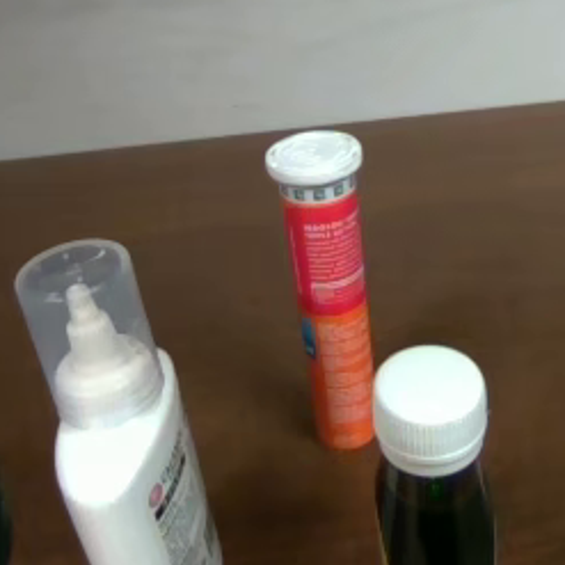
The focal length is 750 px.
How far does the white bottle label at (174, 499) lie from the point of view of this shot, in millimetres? 216 millimetres
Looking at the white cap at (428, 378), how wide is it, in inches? 1.1 inches
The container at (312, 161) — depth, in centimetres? 26.0 centimetres
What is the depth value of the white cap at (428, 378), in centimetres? 19.3 centimetres
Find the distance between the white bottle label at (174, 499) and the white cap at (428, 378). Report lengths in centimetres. 8.6 centimetres
